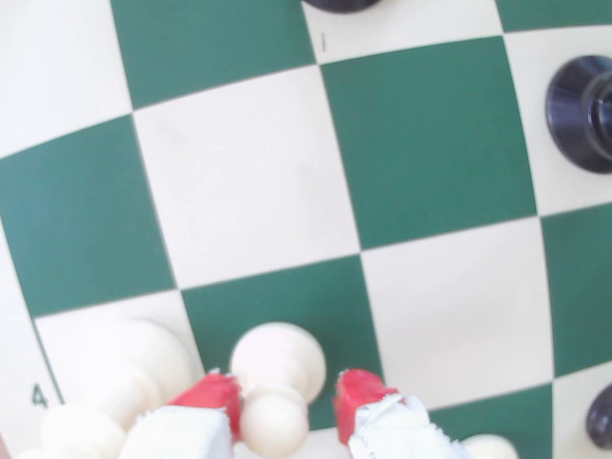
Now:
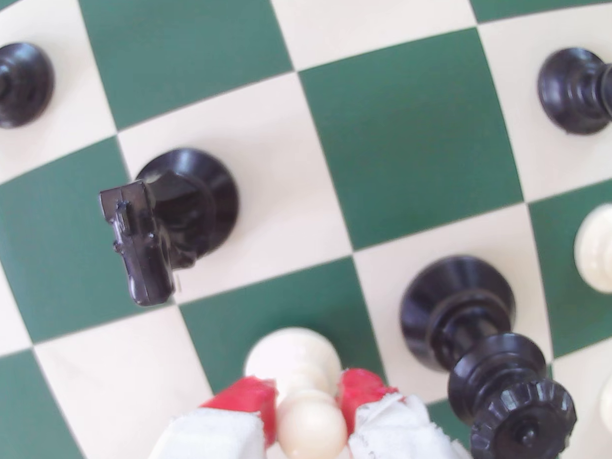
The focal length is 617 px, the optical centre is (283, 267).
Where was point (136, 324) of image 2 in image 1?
[268, 86]
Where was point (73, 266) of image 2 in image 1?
[203, 21]
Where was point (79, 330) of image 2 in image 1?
[197, 92]
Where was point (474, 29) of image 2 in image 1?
out of view
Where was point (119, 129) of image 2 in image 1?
out of view
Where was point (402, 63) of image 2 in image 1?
out of view
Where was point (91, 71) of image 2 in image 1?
out of view
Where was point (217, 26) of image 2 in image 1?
out of view
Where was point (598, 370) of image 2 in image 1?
out of view
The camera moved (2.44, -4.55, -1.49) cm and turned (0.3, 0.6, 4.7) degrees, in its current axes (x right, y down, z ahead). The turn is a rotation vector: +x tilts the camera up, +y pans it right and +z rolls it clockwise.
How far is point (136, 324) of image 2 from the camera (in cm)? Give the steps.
In image 1: (268, 86)
Lens distortion: too large to triangulate
Depth ≈ 12.7 cm
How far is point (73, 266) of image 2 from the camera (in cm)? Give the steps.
In image 1: (203, 21)
Lens distortion: too large to triangulate
Depth ≈ 12.4 cm
